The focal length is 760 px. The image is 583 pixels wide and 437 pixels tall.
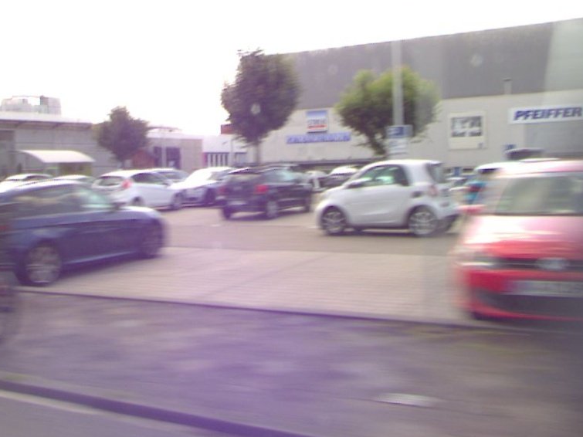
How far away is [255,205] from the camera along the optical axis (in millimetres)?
21674

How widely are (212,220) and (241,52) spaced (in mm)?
8273

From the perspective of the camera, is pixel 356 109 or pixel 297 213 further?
pixel 356 109

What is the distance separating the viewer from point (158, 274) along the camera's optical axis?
1102 cm

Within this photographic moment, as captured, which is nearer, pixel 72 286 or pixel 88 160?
pixel 72 286

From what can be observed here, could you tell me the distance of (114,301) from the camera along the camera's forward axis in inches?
333

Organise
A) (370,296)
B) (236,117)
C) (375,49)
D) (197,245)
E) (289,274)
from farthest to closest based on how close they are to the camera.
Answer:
(375,49) > (236,117) > (197,245) > (289,274) > (370,296)

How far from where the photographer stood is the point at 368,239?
50.9 feet

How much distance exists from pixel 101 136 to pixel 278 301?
143ft

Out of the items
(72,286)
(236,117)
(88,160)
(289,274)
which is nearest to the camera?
(72,286)

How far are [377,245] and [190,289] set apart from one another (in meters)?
5.20

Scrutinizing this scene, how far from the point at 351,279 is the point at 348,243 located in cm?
445

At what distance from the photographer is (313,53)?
68.4 metres

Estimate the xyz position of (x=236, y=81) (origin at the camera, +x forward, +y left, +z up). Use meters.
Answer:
(27.43, 2.05, 4.80)

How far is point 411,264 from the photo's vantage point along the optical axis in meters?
11.5

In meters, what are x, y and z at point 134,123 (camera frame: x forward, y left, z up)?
(49.70, 10.54, 6.08)

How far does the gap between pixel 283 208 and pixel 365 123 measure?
67.6ft

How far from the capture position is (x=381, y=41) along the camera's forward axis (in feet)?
213

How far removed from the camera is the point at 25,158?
51.6m

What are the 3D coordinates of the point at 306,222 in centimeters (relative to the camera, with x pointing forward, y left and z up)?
(2086, -35, -9)

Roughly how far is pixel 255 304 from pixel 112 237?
4.38 m

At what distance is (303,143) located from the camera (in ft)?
228

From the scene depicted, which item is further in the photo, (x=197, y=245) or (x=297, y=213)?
(x=297, y=213)
